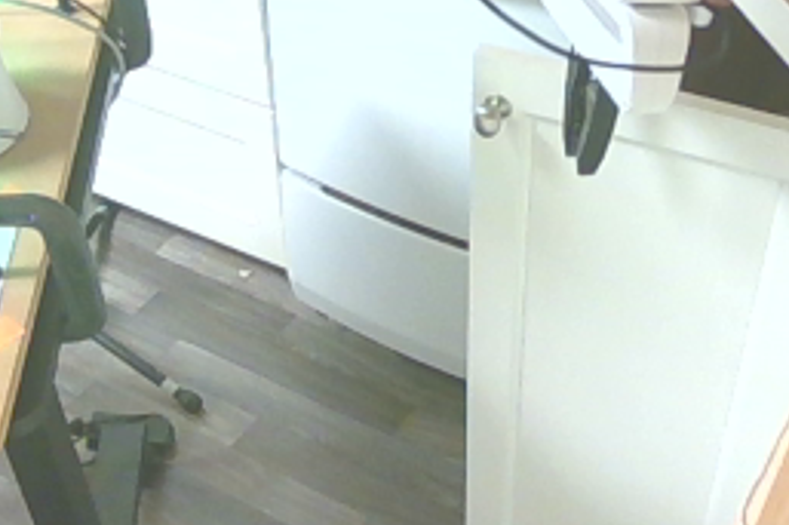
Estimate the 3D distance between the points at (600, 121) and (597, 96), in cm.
2.6
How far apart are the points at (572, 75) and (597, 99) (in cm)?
4.9
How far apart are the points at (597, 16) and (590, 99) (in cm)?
6.9
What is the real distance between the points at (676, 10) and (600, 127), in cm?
14.1
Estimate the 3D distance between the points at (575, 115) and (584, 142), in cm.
3.1
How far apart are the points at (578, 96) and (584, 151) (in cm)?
4.4
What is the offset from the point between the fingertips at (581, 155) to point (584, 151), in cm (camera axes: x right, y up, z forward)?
0.1, 0.2, -2.5
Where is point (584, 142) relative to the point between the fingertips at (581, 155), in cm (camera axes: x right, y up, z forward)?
0.1, 0.9, -3.1
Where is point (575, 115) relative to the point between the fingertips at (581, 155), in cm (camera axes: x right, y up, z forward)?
-0.6, 3.2, -1.1
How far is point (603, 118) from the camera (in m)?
0.94
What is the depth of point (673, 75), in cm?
84.5
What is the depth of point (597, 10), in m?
0.90
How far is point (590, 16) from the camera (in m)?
0.90
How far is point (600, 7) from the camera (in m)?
0.89
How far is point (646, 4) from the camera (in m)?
0.83
